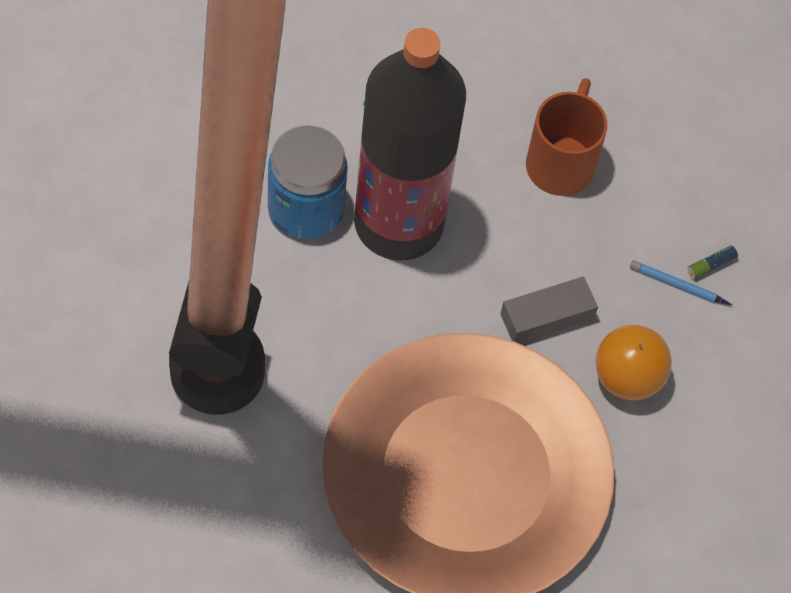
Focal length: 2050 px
Operator: How far away does the block @ (548, 310) sit from the point where this was shot?
a) 1.0 m b) 1.9 m
Robot: b
Operator: What is the depth value of the spot at pixel (390, 420)?
a) 1.9 m b) 1.2 m
Robot: a
Operator: Quick one: depth of the spot at pixel (174, 240)?
a) 6.4 m b) 2.9 m c) 2.0 m d) 4.3 m
Robot: c
Operator: Report the point-to-point distance between the mug @ (566, 142) and the jar @ (307, 182).
a) 0.2 m b) 0.3 m
Robot: b
Operator: Estimate depth: the plate @ (468, 467).
a) 0.5 m b) 1.9 m c) 1.0 m d) 0.3 m
Robot: b
Operator: Find the distance between the spot at pixel (416, 387) and the camera.
a) 1.9 m b) 3.9 m
Robot: a
